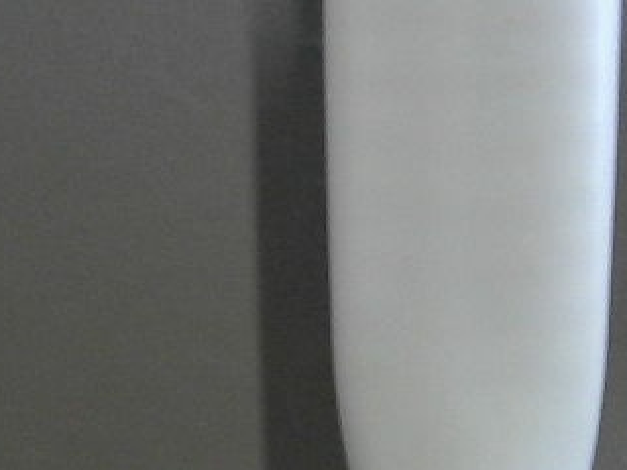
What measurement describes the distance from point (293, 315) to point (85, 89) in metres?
0.066

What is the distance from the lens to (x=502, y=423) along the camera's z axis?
0.362 feet

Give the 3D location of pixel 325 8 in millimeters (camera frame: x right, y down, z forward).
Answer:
(2, -31, 125)

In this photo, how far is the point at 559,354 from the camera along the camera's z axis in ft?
0.366

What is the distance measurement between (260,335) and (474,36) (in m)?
0.102

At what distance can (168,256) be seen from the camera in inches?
7.87

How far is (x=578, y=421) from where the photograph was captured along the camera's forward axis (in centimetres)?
11.3

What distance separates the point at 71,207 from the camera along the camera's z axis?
7.94 inches

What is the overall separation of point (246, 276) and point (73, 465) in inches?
2.24

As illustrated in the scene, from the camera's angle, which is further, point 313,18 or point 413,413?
point 313,18

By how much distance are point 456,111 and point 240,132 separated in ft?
0.299

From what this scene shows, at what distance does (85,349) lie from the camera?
0.664ft

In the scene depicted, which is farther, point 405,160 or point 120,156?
point 120,156

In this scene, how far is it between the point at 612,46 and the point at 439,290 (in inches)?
1.68

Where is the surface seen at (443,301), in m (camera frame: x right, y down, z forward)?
(0.016, 0.008, 0.112)

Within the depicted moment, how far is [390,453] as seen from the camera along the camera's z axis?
114 mm

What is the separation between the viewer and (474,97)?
112 mm

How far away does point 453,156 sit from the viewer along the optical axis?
112 millimetres

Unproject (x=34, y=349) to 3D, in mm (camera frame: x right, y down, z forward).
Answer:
(-61, 25, 203)

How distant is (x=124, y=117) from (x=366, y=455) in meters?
0.110
